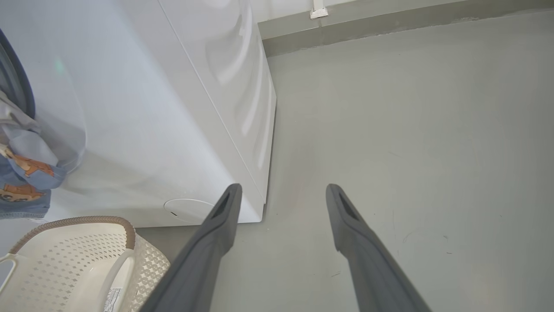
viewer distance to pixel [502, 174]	14 inches.
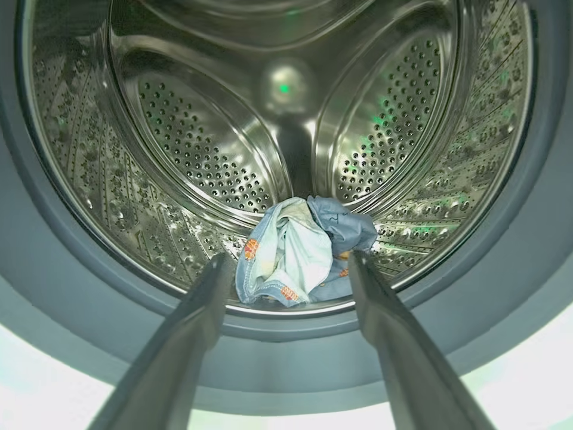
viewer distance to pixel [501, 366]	7 inches.
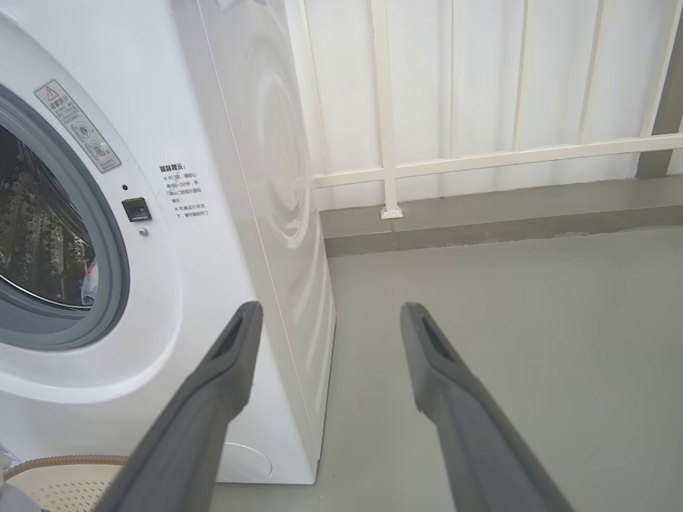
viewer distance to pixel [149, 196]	12 inches.
